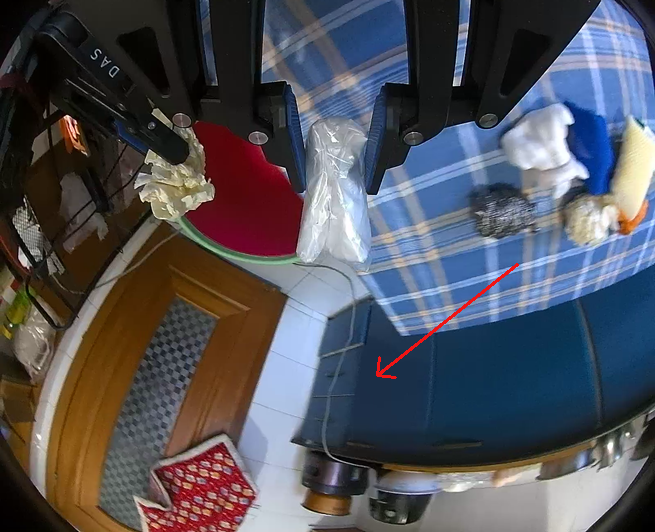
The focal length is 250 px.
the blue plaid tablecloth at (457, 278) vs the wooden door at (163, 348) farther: The wooden door.
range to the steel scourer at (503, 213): 170 millimetres.
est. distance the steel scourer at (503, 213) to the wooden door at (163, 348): 1264 millimetres.
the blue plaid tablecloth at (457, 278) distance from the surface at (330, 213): 234 millimetres.
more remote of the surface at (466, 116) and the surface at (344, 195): The surface at (344, 195).
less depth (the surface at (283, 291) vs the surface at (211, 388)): The surface at (211, 388).
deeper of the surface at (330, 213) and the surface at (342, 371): The surface at (342, 371).
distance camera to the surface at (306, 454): 918 millimetres.
